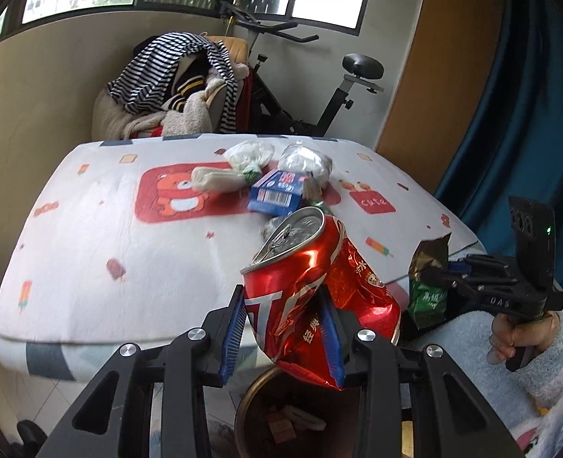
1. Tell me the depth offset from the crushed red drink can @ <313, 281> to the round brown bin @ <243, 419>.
17.0 centimeters.
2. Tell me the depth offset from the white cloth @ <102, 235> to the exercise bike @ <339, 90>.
70.4 centimeters.
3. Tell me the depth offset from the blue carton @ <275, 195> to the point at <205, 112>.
32.0 centimeters.
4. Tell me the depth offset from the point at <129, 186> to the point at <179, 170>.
6.5 centimeters.
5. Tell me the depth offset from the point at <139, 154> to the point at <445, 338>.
-13.5 centimeters.
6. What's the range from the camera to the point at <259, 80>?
107.6 centimeters.
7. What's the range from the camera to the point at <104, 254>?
25.2 centimeters.
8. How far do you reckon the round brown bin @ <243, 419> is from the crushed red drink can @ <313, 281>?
32.3 centimeters.
